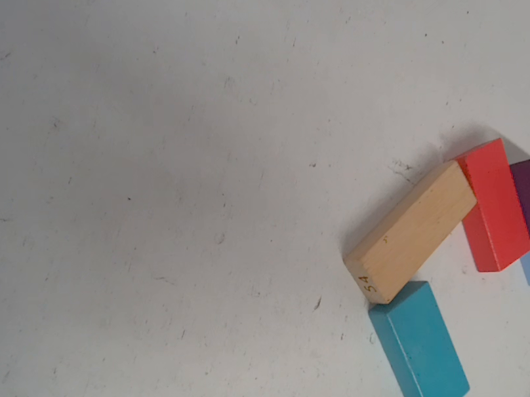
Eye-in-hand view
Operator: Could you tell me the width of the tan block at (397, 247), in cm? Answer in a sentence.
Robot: To grasp the tan block at (397, 247), the gripper must open about 2.8 cm.
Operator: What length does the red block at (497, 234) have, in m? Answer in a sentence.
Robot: The span of the red block at (497, 234) along its longest direction is 0.062 m.
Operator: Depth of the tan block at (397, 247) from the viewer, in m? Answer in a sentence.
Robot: The camera is separated from the tan block at (397, 247) by 0.209 m.
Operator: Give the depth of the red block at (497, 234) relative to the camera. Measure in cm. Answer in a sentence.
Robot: The z-distance from the camera to the red block at (497, 234) is 23.7 cm.
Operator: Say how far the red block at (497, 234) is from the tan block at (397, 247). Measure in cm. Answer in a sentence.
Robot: Taking depth into account, the red block at (497, 234) and the tan block at (397, 247) are 6.9 cm apart.
